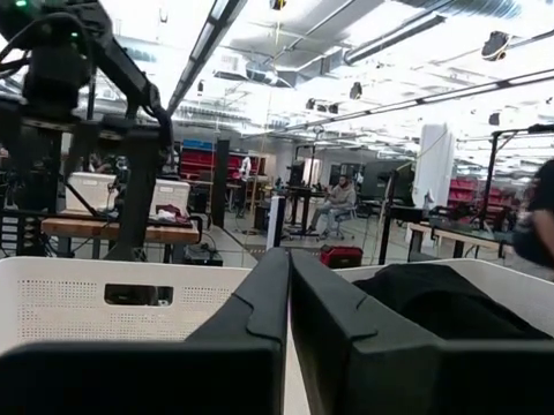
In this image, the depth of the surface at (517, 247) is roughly 2.828 meters.
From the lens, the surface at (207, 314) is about 0.457 meters away.
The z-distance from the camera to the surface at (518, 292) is 0.463 meters.
